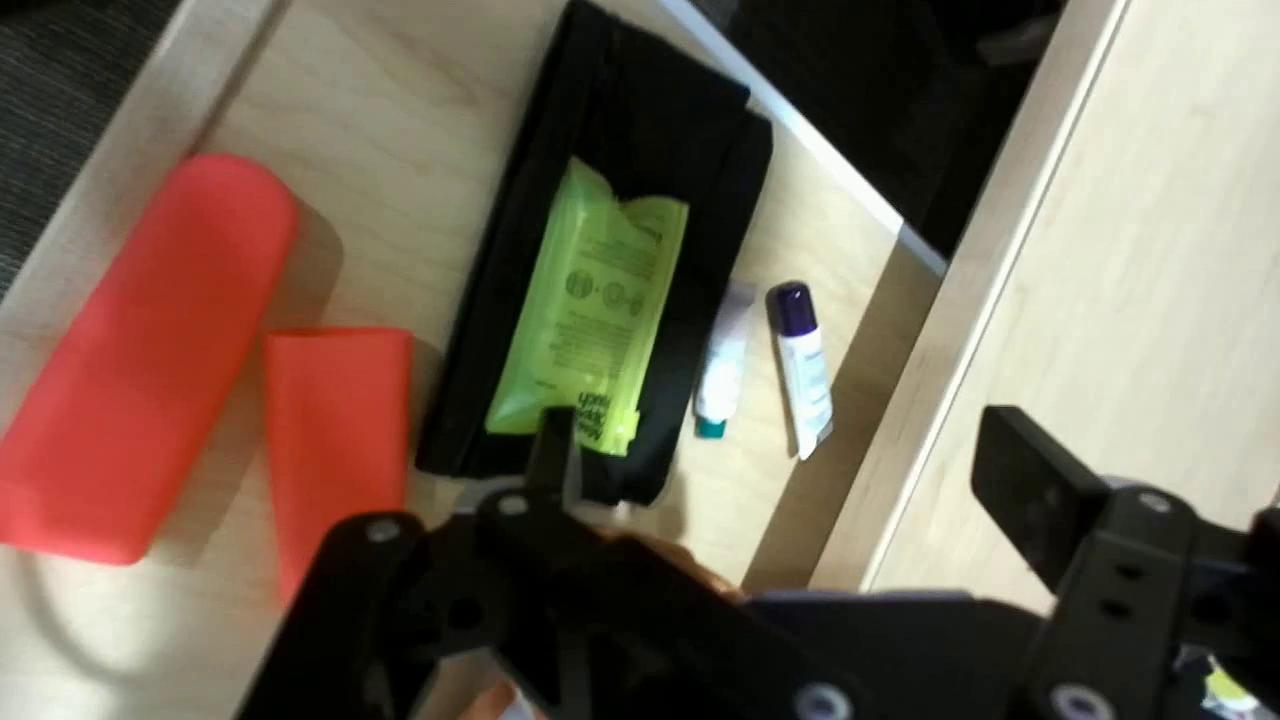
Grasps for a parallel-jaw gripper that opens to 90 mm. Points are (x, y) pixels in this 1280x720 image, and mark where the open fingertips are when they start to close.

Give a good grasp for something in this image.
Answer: [[740, 368], [842, 366]]

